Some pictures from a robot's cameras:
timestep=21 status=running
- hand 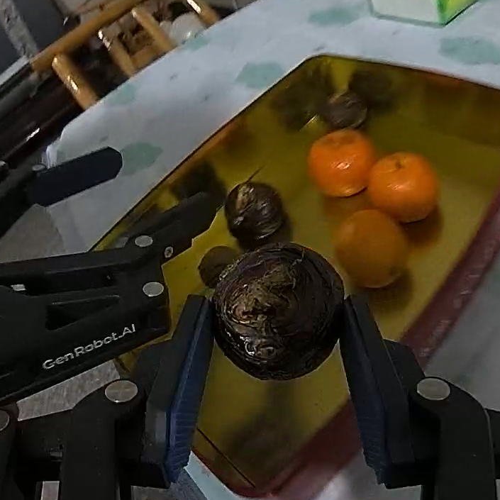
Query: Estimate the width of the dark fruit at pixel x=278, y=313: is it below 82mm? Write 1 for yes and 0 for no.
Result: 1
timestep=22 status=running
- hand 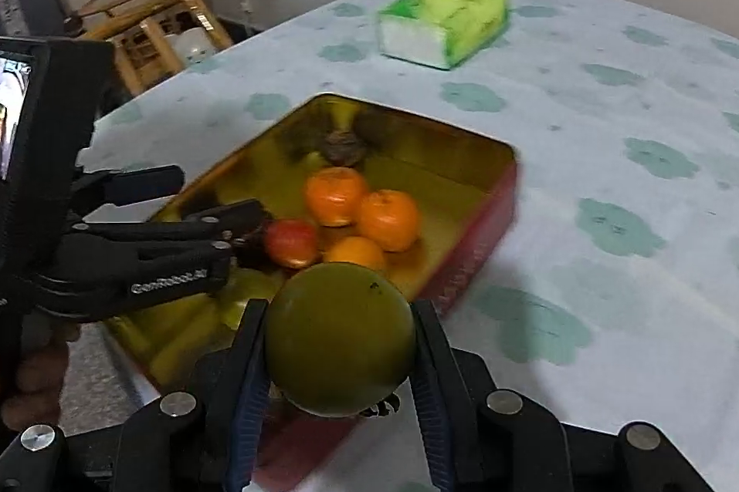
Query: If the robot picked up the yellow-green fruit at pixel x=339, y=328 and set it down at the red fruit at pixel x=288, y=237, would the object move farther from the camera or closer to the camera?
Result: farther
